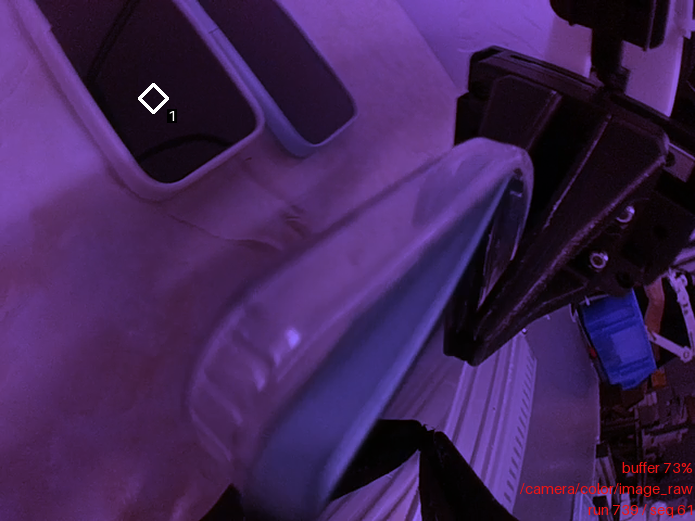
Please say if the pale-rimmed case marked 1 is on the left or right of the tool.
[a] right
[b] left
[b] left
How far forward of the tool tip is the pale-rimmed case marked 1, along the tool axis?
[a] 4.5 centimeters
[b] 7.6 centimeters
[b] 7.6 centimeters
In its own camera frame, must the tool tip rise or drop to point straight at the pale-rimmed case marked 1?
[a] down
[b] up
[b] up
